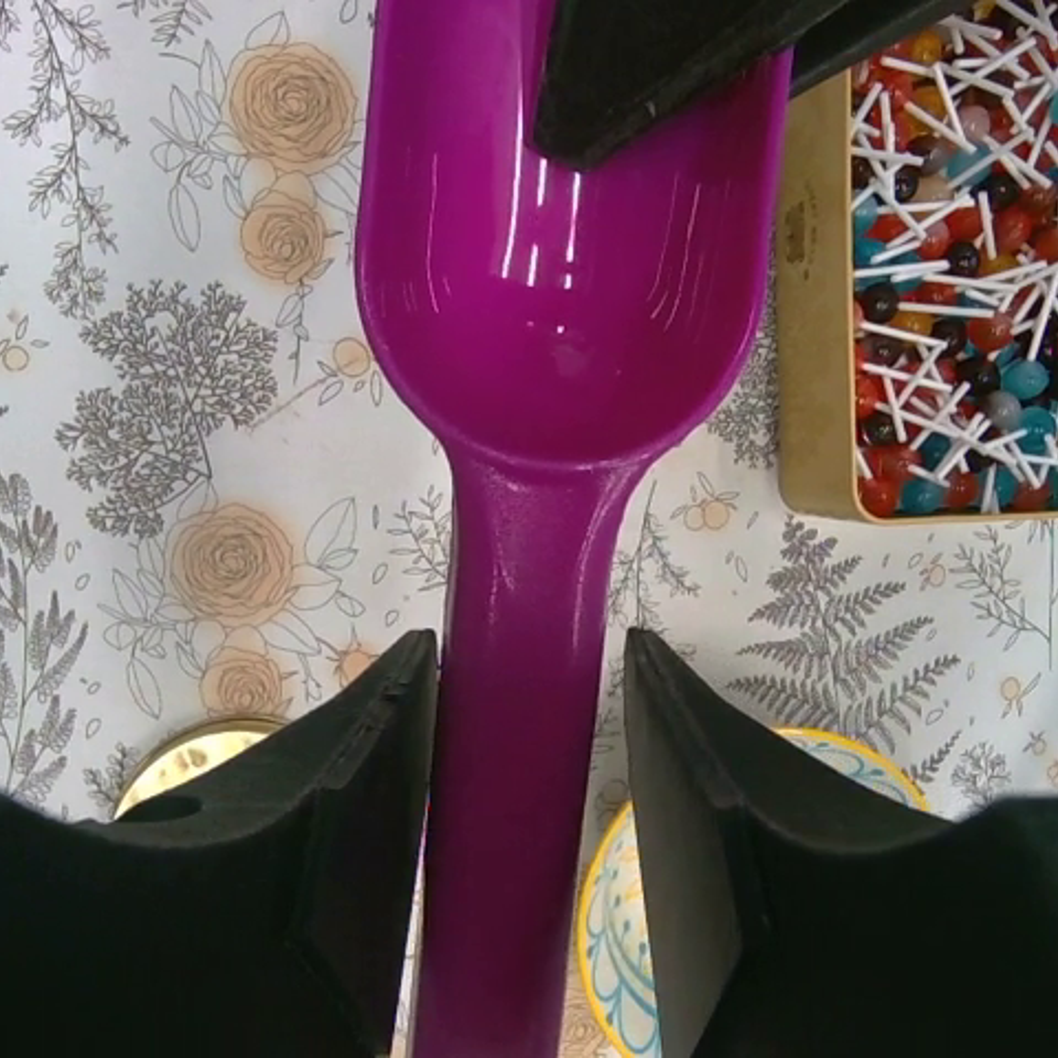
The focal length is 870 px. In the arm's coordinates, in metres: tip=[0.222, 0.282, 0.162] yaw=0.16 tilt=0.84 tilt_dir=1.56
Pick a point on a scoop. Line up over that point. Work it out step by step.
Scoop: pixel (560, 318)
Where the gripper would land: (530, 650)
Error right in the picture: about 0.004 m
Error up in the picture: about 0.056 m
Picture right, in the arm's axes = (cos(yaw), sin(yaw)) = (cos(0.16), sin(0.16)) = (0.987, 0.159)
Picture up, in the arm's axes = (-sin(yaw), cos(yaw)) = (-0.159, 0.987)
Move = error right * picture right + error up * picture up = 0.004 * (0.987, 0.159) + 0.056 * (-0.159, 0.987) = (-0.005, 0.056) m
Goal = tip + move = (0.222, 0.282) + (-0.005, 0.056) = (0.217, 0.338) m
Distance to move = sqrt((-0.005)^2 + 0.056^2) = 0.056 m
Lined up to begin with (within 0.02 m)? 0.056 >= 0.02, so no
